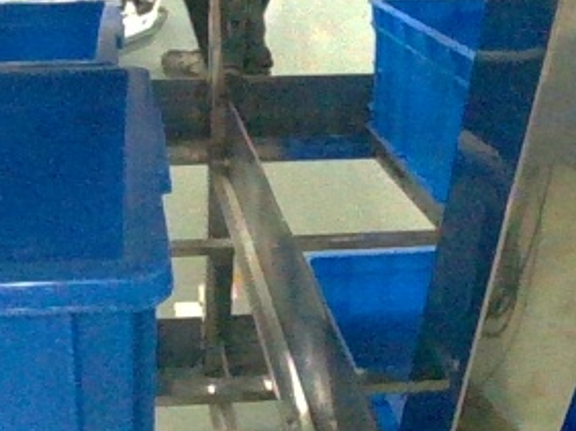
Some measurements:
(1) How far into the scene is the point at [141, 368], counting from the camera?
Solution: 0.365 m
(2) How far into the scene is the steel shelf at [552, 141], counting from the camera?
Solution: 0.216 m
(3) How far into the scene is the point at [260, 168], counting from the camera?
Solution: 0.793 m
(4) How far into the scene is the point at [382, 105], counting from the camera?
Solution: 1.001 m
